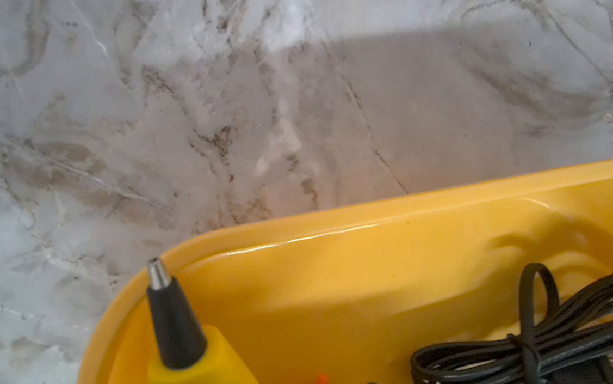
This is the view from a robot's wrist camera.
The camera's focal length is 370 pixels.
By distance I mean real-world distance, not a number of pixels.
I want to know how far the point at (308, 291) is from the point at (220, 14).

The distance is about 12.0 centimetres.

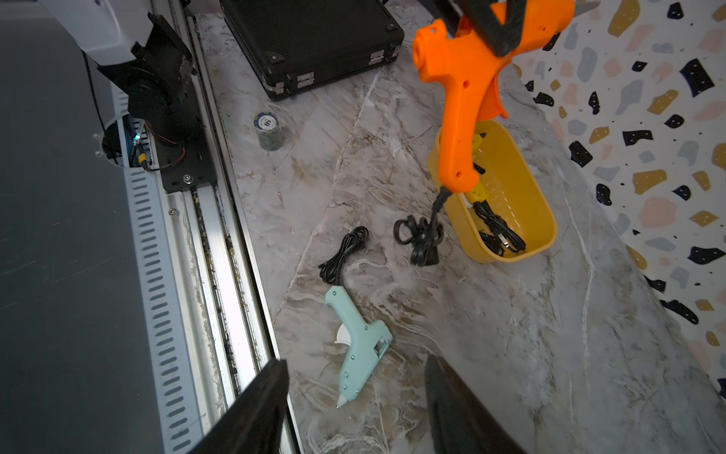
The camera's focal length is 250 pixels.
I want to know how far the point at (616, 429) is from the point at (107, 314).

The distance is about 75.4 centimetres.

